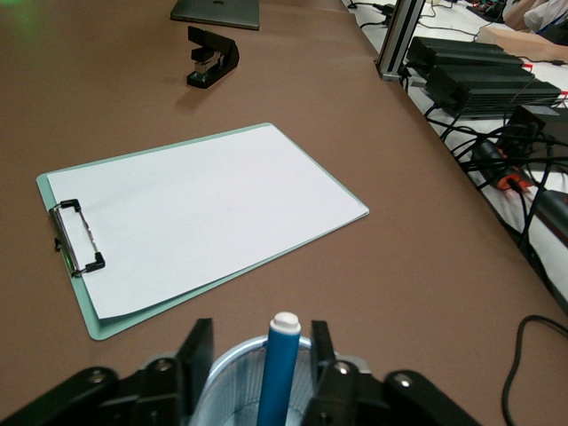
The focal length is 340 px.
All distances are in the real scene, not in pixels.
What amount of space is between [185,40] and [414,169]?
557 mm

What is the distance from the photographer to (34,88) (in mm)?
502

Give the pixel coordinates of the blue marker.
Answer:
(280, 366)

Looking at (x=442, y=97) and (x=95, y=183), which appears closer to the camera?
(x=95, y=183)

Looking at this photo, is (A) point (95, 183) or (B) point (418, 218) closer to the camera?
(A) point (95, 183)

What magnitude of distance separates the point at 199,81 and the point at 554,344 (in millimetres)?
585

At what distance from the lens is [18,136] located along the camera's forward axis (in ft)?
1.371

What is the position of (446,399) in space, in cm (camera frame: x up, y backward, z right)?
(-5.4, -9.8, 4.6)

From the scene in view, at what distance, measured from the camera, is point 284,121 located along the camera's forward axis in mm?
540

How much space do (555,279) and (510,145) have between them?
21.6 cm

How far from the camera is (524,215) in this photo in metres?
0.449

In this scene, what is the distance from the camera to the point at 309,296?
1.033 ft

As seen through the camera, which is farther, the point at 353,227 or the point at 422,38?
the point at 422,38

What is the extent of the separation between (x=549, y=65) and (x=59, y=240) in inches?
53.19

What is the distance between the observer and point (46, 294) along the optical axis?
0.914 ft

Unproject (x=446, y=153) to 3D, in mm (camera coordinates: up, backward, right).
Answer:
(98, -546, 257)

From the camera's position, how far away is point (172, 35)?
73.8 cm

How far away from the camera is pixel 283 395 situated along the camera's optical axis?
158mm
